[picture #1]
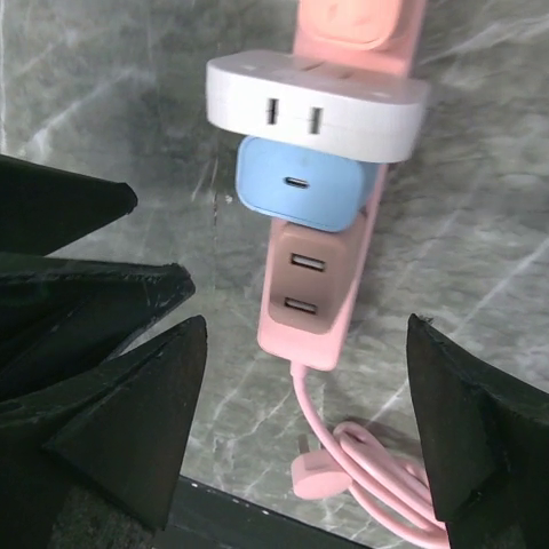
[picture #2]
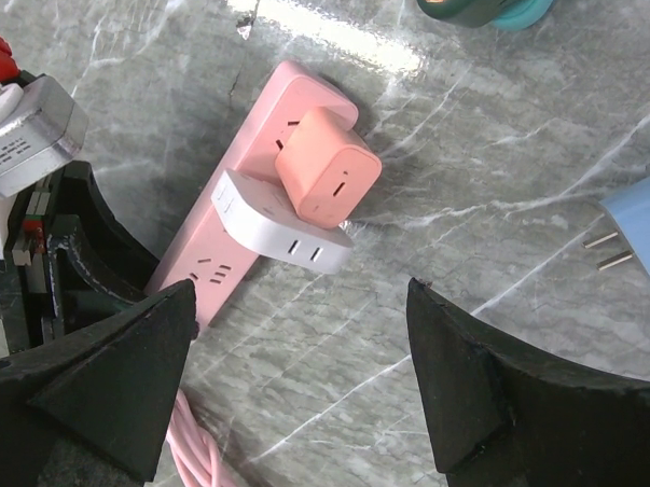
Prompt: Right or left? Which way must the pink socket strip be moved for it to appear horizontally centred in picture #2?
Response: right

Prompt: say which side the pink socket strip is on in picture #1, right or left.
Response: right

